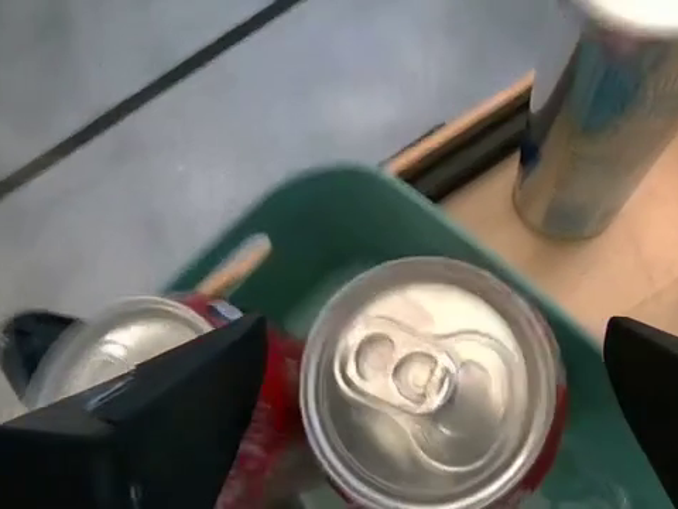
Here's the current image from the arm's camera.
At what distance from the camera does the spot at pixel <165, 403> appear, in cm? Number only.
7.1
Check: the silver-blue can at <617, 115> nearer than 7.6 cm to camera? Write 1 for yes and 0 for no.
0
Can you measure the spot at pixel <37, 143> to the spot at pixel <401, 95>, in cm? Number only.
123.1
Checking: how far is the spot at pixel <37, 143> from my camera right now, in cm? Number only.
161.5
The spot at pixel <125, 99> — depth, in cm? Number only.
157.5
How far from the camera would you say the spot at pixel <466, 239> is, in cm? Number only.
15.4
